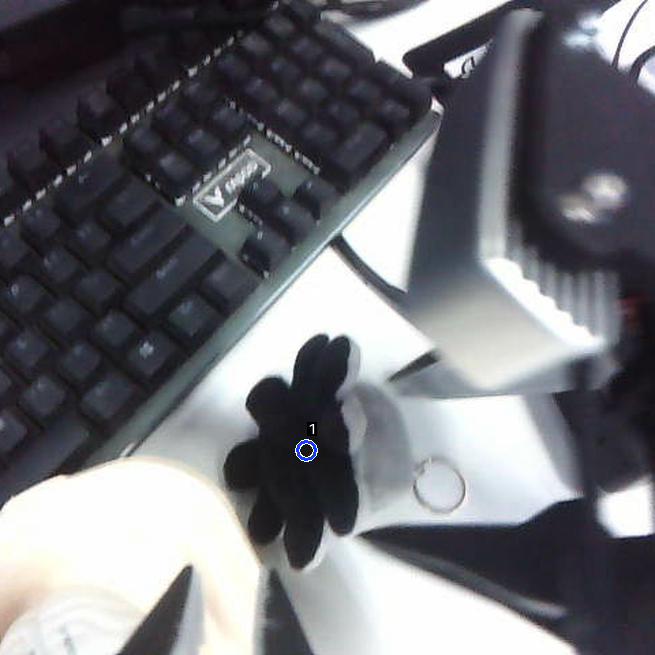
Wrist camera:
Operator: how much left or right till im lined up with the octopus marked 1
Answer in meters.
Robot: Right 0.014 m
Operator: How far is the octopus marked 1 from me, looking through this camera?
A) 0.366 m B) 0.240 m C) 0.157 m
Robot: B
